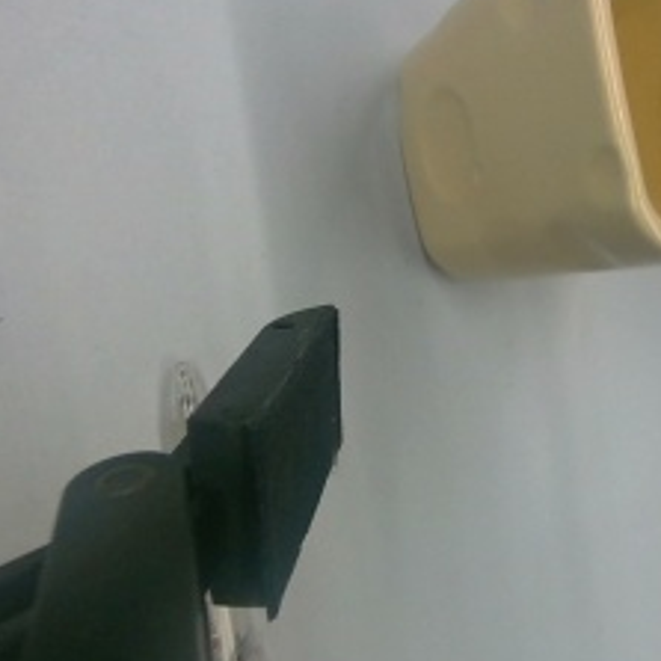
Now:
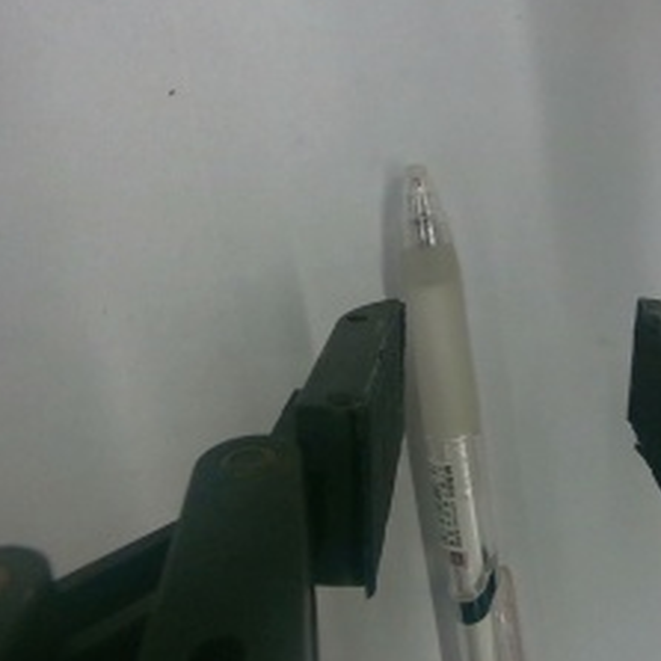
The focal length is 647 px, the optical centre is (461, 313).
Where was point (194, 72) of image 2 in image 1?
[20, 306]
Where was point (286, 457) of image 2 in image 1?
on the gripper
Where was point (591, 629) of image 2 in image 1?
out of view
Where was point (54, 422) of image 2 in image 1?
out of view
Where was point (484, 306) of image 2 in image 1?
hidden
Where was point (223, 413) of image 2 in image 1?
[33, 547]
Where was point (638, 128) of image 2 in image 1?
[354, 325]
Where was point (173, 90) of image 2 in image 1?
[3, 319]
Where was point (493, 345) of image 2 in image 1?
hidden
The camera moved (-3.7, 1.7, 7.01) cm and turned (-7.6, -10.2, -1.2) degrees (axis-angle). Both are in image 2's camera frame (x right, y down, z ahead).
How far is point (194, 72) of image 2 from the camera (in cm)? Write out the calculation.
Match in image 1: (20, 306)
Lens distortion: small
Corrected for the turn = (20, 306) rotated by (7.6, 10.2, 1.2) degrees = (169, 217)
Shift in y = 217 - 72 = 145 px
Pixels from centre = 217 - 313 = -96 px
Depth = (focal length * move down - pixels from centre * move ahead) / shift = (647 * 1.7 - (-96) * 7.01) / 145 = (1099.9 - (-672.96)) / 145 = 1772.86 / 145 = 12.2 cm
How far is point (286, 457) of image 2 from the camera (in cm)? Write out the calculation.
Match in image 1: it moves with the camera, so can't triangulate
Depth by eye ≈ 6.9 cm
